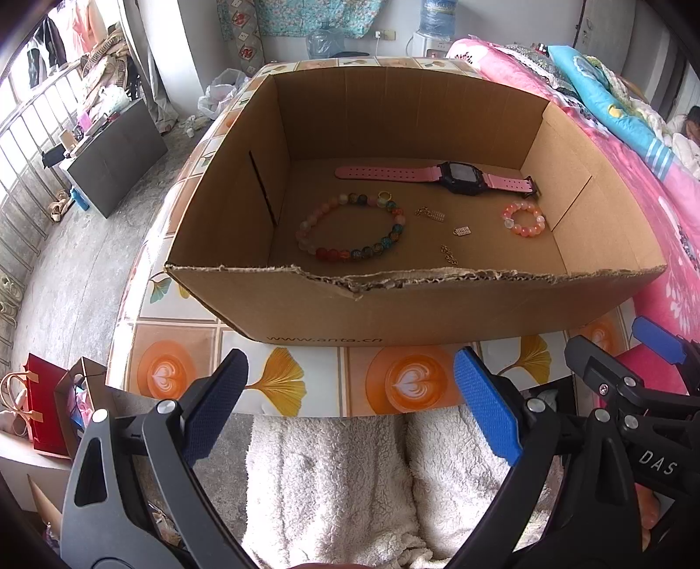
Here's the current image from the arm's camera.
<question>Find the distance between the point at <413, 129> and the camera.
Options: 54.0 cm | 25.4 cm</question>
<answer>25.4 cm</answer>
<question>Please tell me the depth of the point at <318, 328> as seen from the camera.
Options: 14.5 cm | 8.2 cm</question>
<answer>14.5 cm</answer>
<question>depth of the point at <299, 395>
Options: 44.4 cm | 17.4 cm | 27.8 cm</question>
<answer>17.4 cm</answer>
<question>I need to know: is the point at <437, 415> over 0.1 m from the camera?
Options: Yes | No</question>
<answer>Yes</answer>
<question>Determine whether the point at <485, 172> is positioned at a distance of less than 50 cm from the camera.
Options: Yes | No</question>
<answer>Yes</answer>
